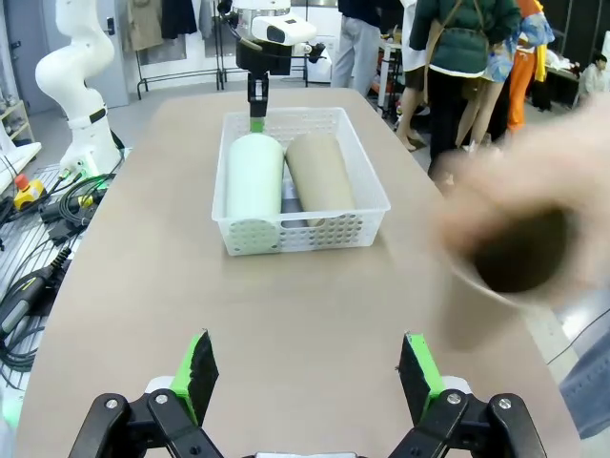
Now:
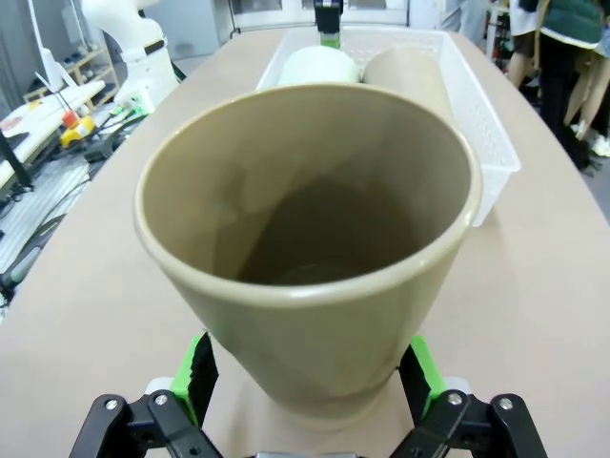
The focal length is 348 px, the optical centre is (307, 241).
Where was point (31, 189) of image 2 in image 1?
[3, 249]
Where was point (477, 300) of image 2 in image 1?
[375, 289]
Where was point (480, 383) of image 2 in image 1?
[385, 333]
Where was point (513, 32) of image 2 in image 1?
[404, 68]
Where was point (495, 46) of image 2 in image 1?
[388, 81]
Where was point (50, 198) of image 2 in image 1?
[14, 258]
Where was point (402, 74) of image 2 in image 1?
[314, 153]
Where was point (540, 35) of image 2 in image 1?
[429, 71]
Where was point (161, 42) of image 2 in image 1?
[103, 111]
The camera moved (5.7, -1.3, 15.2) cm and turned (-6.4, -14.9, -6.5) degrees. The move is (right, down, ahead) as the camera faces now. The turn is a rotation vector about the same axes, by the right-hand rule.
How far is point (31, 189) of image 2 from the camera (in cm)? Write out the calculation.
In image 1: (3, 249)
Lens distortion: too large to triangulate
Depth by eye ≈ 53.2 cm
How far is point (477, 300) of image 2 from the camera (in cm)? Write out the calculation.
In image 1: (375, 289)
Lens distortion: too large to triangulate
Depth by eye ≈ 22.6 cm
